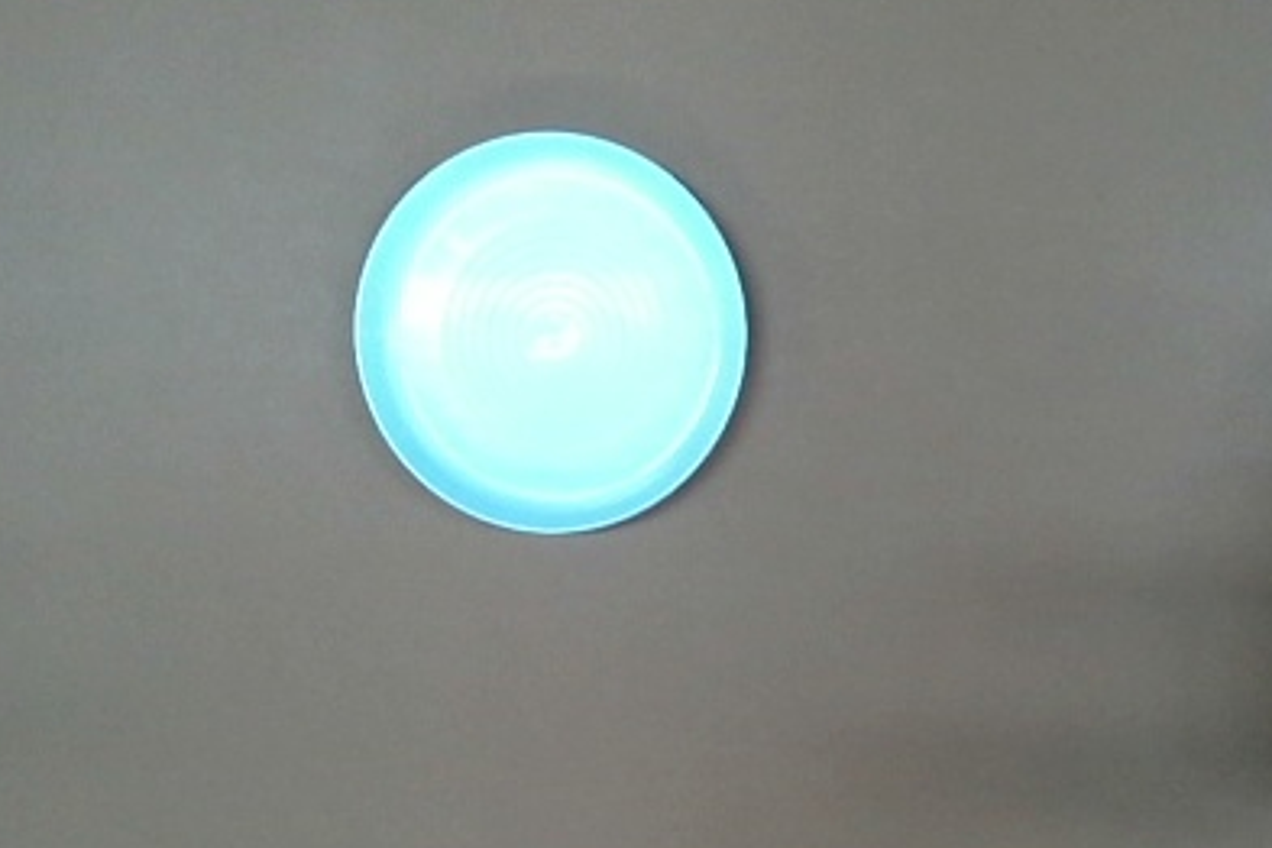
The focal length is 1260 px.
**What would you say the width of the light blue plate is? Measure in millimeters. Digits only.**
186

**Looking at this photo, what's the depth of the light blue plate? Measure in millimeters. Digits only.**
597

